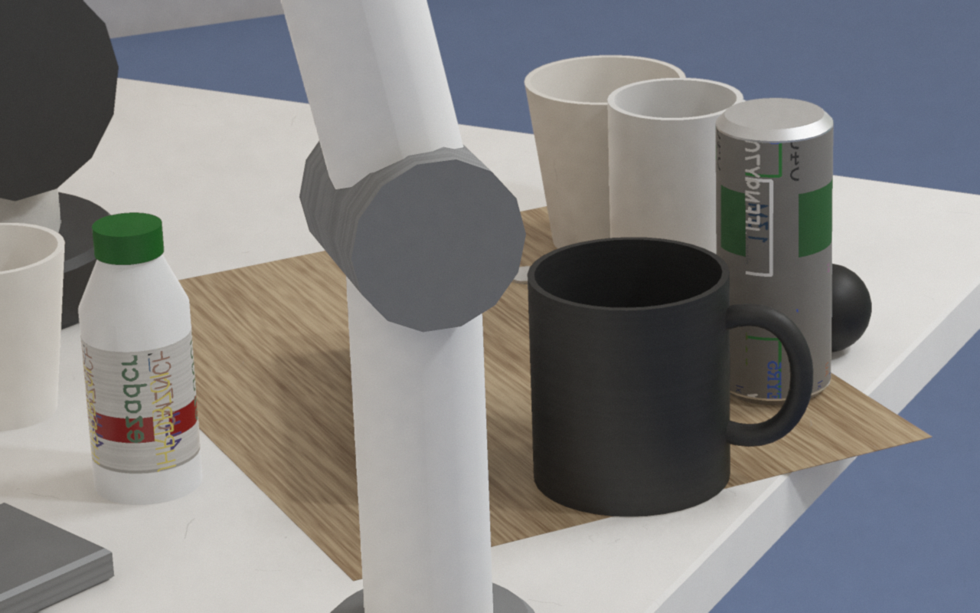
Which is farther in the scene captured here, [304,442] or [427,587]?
[304,442]

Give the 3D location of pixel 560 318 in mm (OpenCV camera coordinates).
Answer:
(30, 5, 1276)

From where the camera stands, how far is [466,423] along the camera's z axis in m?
1.095

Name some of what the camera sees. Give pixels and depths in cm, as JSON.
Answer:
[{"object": "bottle", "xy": [138, 367], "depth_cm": 130.2}]

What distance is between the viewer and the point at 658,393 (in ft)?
4.192

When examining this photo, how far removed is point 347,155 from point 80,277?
489 mm

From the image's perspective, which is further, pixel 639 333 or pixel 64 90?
pixel 64 90

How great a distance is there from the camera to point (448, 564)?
1.110m

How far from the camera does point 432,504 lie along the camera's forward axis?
3.606 feet

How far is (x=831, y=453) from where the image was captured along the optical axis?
1.351 meters

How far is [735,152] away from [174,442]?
11.06 inches

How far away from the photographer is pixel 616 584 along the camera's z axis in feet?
4.072

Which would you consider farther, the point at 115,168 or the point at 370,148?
the point at 115,168

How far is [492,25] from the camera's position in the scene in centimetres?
496.4

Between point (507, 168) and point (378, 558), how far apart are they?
2.080ft

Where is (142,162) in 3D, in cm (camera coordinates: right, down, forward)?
(-20.1, -8.3, 175.4)

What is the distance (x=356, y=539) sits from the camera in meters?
1.287

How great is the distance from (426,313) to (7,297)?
370 mm
